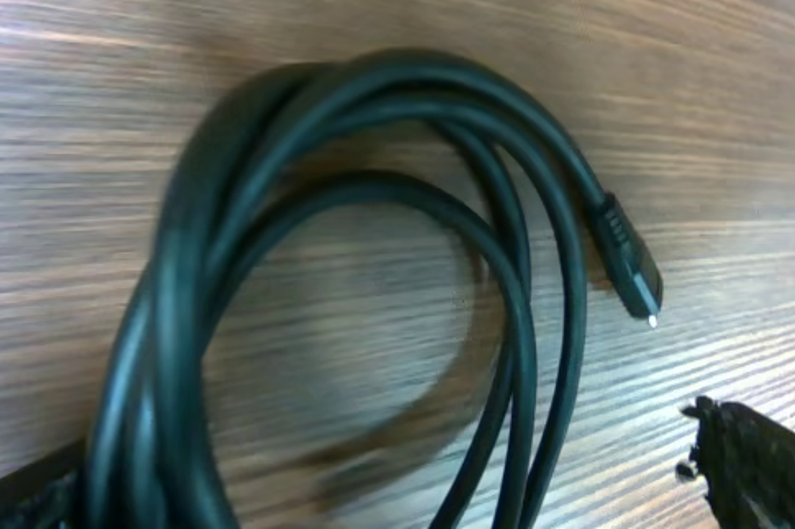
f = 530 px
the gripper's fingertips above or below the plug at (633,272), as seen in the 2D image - Below.
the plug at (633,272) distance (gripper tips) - 6.4 centimeters.
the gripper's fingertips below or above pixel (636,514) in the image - Above.
